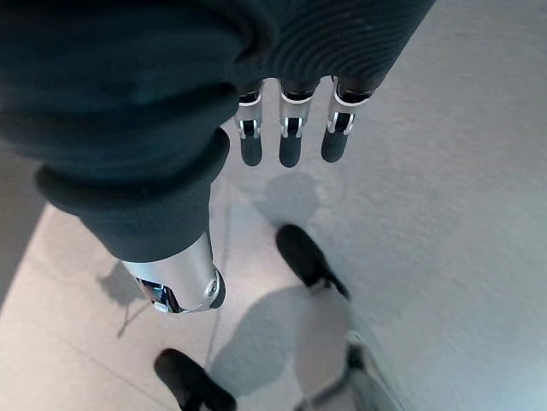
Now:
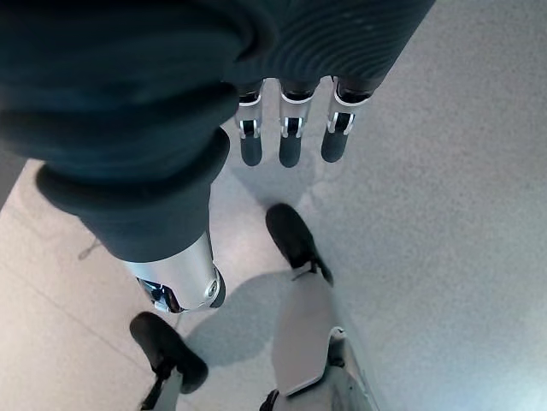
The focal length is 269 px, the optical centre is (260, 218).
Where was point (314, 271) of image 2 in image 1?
[328, 286]
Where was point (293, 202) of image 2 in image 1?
[301, 222]
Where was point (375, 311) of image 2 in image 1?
[396, 321]
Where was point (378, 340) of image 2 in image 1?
[403, 351]
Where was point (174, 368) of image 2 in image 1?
[202, 404]
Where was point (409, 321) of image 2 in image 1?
[432, 328]
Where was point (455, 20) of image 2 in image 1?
[427, 39]
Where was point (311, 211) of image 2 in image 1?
[319, 229]
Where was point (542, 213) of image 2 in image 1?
[543, 204]
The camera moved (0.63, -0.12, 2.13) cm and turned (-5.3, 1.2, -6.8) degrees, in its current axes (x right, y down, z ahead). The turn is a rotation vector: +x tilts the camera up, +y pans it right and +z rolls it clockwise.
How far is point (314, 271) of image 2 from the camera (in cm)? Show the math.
Same point in image 1: (328, 286)
Lens distortion: small
With the camera's turn undone = (328, 286) rotated by (5.3, -1.2, 6.8) degrees = (314, 267)
Disparity in y = 267 − 271 = -4 px, too small to triangulate
Depth ≈ 44.1 cm
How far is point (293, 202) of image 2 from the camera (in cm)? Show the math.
Same point in image 1: (301, 222)
Lens distortion: small
With the camera's turn undone = (301, 222) rotated by (5.3, -1.2, 6.8) degrees = (296, 202)
Disparity in x = 296 − 293 = 3 px, too small to triangulate
Depth ≈ 55.1 cm
